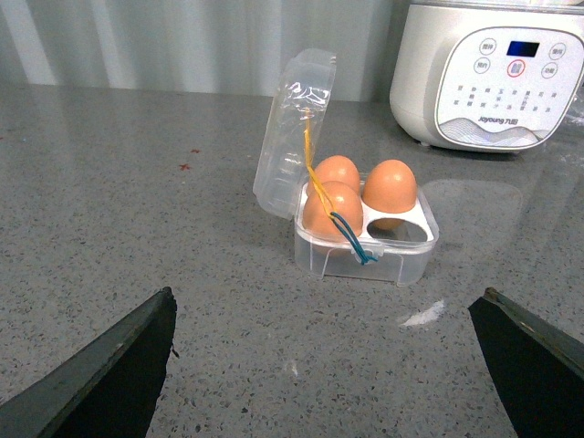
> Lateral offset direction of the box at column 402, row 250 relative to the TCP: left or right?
Going by the photo, right.
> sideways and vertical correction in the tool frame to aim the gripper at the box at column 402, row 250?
Move the gripper 0.064 m right and 0.064 m down.
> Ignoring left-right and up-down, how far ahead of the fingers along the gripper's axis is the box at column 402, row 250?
Looks like 0.120 m.
